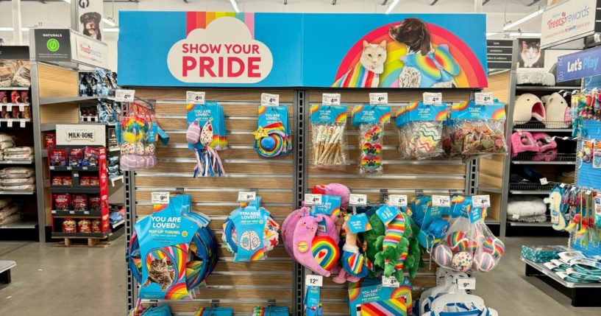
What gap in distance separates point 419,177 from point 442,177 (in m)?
0.16

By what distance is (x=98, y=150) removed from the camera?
16.3 feet

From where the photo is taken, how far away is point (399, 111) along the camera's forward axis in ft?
7.73

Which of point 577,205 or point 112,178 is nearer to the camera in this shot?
point 577,205

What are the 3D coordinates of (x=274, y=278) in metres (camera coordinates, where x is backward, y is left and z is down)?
(-2.54, 0.18, 0.82)

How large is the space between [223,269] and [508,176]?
471 centimetres

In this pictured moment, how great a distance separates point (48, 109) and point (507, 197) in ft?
22.3

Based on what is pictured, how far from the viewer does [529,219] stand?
5555mm

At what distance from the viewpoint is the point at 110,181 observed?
18.1 feet

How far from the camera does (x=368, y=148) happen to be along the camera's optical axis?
7.45ft

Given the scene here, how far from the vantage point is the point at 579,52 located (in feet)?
12.4

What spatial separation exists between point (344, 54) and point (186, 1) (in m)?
12.0

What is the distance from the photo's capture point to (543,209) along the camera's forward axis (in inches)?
218

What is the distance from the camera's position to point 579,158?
3857 millimetres

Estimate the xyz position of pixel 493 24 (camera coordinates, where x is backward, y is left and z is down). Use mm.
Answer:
(-12750, -6645, -4574)

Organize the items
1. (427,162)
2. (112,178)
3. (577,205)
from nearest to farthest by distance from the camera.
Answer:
(427,162) → (577,205) → (112,178)

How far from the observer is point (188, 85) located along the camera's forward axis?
2357 millimetres

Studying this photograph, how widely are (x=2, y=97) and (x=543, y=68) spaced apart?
1267 centimetres

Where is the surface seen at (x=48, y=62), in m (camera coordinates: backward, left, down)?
(-5.27, 3.57, -1.35)

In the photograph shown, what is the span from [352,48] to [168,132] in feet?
4.31

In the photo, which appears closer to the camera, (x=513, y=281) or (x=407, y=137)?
(x=407, y=137)

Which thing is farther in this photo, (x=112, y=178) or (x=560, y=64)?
(x=112, y=178)

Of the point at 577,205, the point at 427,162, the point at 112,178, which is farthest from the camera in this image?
the point at 112,178
